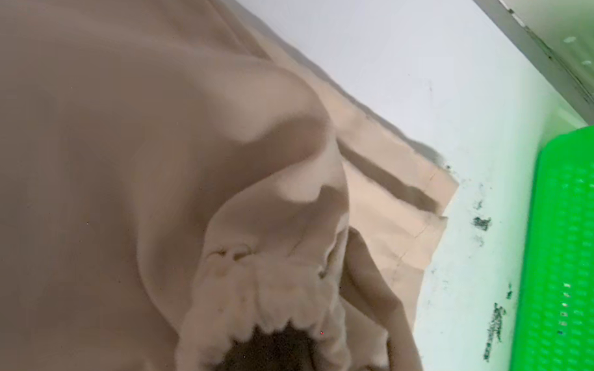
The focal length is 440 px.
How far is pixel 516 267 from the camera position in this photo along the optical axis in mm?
373

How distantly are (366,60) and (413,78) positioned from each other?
42mm

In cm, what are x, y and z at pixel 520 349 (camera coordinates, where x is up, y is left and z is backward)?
(-13.5, -19.7, -36.0)

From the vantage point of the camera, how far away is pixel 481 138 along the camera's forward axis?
33.3 centimetres

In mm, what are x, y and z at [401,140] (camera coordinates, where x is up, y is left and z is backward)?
(25, -65, -269)

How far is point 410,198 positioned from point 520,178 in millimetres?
158

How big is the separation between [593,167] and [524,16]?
0.145 metres

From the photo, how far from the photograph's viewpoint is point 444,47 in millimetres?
302

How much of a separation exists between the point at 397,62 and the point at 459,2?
0.082 m

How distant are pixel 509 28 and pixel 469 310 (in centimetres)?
22.9

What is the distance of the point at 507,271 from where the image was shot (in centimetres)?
36.4

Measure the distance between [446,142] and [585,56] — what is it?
25.1 centimetres

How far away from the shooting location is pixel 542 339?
0.344 m

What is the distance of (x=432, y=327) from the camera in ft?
0.984

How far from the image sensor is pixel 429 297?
0.298 meters

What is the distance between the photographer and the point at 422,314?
0.961 feet

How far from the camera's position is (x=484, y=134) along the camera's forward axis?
33.5 cm

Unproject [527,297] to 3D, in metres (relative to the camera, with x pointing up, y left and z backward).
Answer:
(-0.093, -0.204, -0.366)
